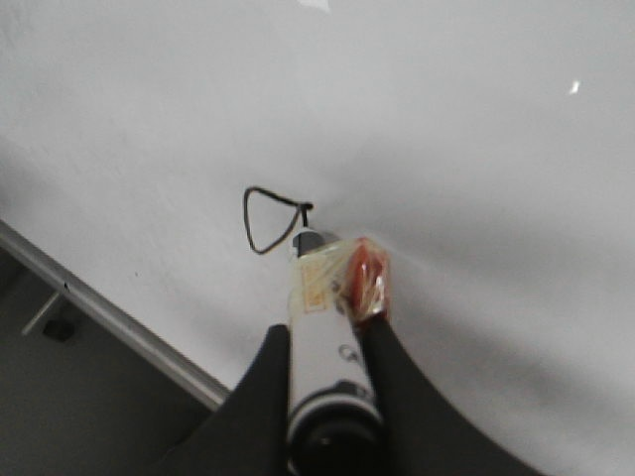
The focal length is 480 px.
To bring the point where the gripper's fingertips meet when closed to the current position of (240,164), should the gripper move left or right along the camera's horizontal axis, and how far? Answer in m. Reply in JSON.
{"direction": "left", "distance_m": 0.036}

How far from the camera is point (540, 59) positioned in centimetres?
14.5

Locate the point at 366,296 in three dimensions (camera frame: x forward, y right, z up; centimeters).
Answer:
(11.5, 1.1, -1.6)

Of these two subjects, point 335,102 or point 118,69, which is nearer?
point 335,102

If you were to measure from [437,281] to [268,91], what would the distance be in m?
0.099

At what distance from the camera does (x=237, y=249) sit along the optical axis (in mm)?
229

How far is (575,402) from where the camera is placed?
177mm

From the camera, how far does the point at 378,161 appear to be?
0.590 ft

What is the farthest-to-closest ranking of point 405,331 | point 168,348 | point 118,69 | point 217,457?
1. point 168,348
2. point 118,69
3. point 405,331
4. point 217,457

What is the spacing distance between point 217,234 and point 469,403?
134 millimetres

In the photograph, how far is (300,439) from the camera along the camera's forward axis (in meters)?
0.073

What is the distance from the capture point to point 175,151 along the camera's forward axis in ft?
0.744

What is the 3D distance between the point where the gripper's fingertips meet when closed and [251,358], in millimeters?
145

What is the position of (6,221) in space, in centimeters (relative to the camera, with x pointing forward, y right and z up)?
(33.1, -21.3, 0.4)

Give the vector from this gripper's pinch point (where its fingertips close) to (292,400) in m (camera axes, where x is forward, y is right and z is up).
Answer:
(-0.037, -0.005, 0.003)

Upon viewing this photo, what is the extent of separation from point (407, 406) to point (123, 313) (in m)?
0.260

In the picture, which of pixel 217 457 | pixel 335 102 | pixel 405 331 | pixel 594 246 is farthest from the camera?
pixel 405 331

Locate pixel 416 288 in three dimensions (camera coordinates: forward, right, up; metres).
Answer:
(0.191, 0.037, -0.024)

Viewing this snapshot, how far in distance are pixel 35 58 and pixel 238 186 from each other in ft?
0.442

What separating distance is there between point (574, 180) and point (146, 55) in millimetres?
179

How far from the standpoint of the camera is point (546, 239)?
16.2 cm

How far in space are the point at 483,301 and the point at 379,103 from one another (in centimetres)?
8.2

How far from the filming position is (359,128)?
17.9cm

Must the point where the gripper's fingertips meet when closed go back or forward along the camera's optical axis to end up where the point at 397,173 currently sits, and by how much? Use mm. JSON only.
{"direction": "forward", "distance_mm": 61}

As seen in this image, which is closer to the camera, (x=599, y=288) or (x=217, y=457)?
(x=217, y=457)

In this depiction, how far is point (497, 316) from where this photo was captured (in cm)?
17.9
